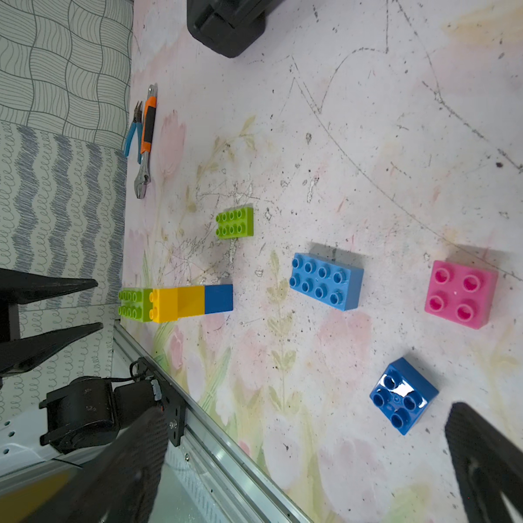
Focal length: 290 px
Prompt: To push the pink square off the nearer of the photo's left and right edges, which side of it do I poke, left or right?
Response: left

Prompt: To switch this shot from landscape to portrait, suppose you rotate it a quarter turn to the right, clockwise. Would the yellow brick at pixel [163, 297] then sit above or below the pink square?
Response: above

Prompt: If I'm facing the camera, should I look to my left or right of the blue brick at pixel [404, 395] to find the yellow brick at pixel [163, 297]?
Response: right

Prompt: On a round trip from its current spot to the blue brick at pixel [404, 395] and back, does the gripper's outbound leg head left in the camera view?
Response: no

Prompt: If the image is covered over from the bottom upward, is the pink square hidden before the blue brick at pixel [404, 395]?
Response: no

